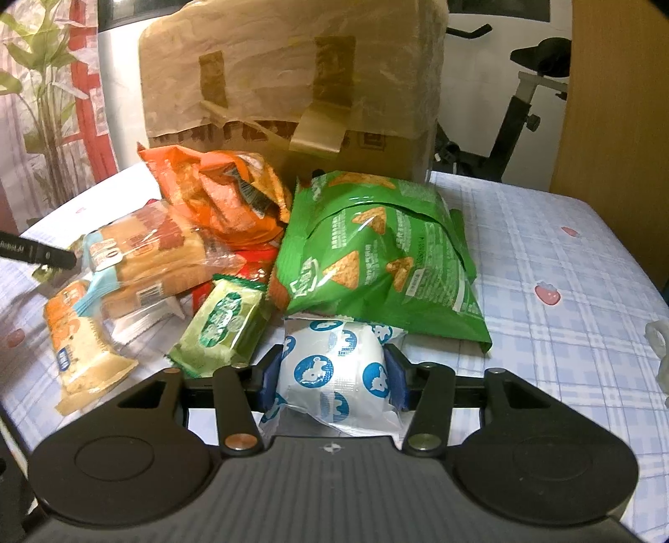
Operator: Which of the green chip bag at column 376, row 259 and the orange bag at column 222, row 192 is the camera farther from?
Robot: the orange bag
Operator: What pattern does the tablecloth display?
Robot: The tablecloth displays a pale blue and white checked pattern with scattered red fruit motifs.
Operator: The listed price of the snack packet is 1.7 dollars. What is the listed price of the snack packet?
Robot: 1.7 dollars
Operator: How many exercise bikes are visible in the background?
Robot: One exercise bike
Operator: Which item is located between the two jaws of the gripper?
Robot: A white packet with round blue markings is located between the jaws.
